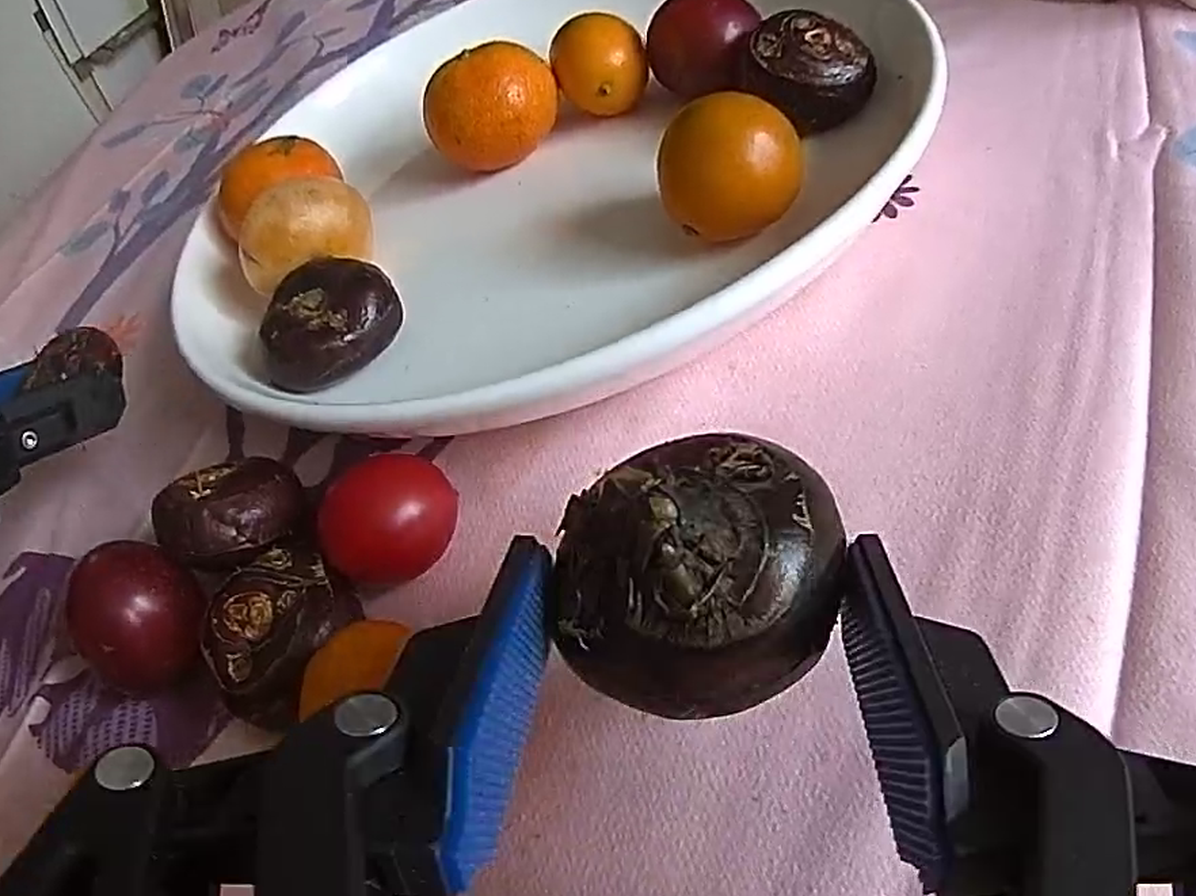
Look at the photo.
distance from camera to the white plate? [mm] about 231 millimeters
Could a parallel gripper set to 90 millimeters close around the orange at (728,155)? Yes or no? yes
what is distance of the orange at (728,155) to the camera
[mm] about 200 millimeters
